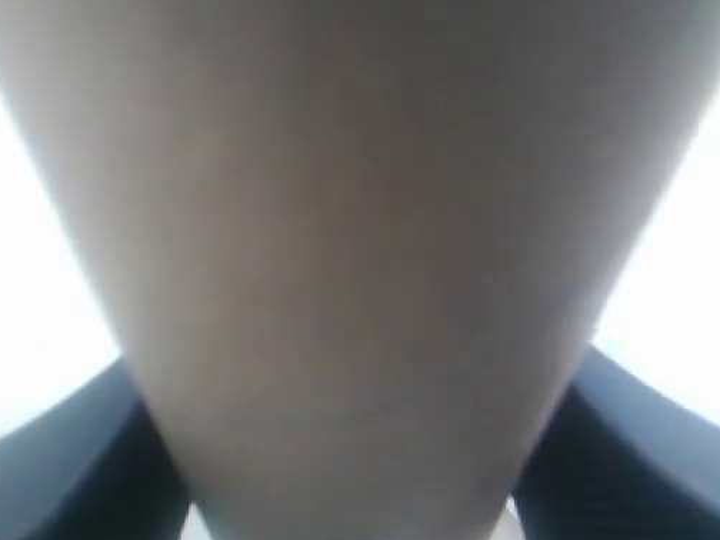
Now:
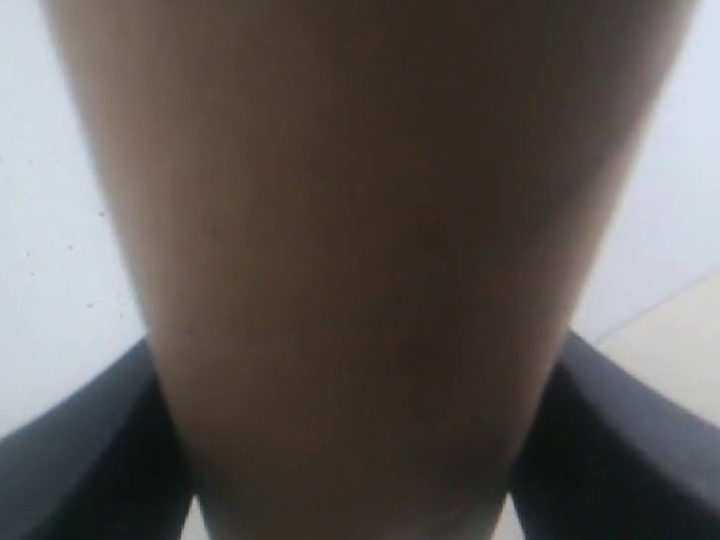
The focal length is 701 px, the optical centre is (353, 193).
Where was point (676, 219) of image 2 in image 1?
out of view
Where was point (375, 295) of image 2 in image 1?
moved
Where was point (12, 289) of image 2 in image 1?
out of view
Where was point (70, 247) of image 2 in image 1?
out of view
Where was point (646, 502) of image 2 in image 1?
on the gripper
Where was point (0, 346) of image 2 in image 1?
out of view
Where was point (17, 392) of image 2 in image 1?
out of view
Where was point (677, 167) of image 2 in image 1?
out of view
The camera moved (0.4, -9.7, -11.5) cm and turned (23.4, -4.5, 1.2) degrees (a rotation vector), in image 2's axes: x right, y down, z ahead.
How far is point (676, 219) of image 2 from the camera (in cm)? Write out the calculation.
Same point in image 1: out of view, so can't triangulate
Depth by eye ≈ 89.2 cm
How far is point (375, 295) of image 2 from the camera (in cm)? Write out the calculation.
Same point in image 1: it moved, so can't triangulate
Depth by eye ≈ 6.5 cm
